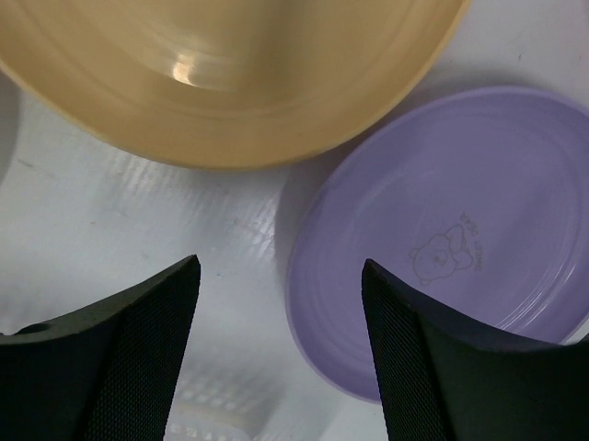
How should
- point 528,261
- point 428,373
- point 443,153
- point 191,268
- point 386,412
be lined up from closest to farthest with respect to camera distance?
point 428,373 < point 386,412 < point 191,268 < point 443,153 < point 528,261

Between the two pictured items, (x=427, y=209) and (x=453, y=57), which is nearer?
(x=453, y=57)

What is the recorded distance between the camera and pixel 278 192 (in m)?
0.188

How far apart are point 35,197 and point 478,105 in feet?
0.734

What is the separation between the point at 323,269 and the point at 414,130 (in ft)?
0.300

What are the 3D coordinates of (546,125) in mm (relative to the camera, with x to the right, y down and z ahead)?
(137, -53, 193)

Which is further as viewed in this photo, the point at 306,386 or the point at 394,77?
the point at 306,386

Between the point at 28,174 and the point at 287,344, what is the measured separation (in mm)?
172

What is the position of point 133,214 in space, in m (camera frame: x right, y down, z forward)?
(-0.081, -0.004, 0.182)

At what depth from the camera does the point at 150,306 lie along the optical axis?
9.9 centimetres

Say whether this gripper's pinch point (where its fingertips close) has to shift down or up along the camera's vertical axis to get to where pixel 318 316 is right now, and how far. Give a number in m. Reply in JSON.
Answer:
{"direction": "down", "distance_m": 0.041}

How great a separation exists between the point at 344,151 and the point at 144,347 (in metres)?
0.131

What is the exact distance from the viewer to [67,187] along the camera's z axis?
0.563 ft

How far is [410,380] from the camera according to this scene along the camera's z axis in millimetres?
85

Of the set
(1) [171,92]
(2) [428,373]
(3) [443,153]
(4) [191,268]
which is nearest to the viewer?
(2) [428,373]

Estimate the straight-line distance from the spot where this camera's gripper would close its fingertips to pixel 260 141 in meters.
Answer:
0.059

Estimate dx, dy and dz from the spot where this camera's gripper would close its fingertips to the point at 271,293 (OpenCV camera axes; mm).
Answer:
(-7, 25, 66)

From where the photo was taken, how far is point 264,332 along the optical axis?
0.744 ft

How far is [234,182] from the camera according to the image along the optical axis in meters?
0.182

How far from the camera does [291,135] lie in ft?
0.555

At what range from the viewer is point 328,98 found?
170 millimetres

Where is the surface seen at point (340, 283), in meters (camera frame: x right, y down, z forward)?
(0.028, 0.037, 0.219)

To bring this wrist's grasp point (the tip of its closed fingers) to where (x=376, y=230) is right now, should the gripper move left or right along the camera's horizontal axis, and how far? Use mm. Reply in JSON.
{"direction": "right", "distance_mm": 54}

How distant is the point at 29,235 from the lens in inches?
7.05

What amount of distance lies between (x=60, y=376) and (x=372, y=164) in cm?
16.1

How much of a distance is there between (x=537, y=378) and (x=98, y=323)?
81 mm

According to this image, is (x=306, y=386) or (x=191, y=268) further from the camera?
(x=306, y=386)
